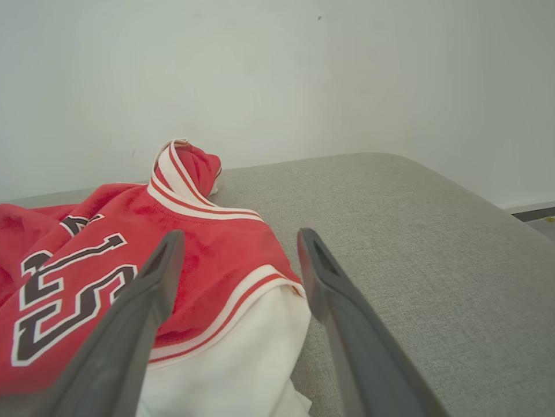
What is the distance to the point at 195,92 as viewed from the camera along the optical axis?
538 millimetres

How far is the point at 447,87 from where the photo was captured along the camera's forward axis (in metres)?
0.627

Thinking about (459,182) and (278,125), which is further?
(459,182)

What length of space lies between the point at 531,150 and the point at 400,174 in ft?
1.830

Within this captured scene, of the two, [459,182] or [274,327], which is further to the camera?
[459,182]

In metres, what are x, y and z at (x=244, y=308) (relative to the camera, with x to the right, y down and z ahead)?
(-0.019, 0.057, 0.156)

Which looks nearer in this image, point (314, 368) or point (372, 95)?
point (314, 368)

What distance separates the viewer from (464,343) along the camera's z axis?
0.594 ft

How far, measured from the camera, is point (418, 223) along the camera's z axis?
296 millimetres

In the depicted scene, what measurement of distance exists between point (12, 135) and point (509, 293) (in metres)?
0.762

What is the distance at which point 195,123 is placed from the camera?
0.562 m

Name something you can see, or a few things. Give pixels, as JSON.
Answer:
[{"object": "garment", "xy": [221, 255]}]

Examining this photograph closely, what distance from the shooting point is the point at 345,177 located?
400mm

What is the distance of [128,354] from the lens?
0.198 feet

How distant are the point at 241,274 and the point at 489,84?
0.722 metres

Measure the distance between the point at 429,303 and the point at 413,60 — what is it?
545 mm

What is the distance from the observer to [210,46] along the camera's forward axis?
20.15 inches

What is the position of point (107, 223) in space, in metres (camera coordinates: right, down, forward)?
(-0.134, 0.012, 0.211)
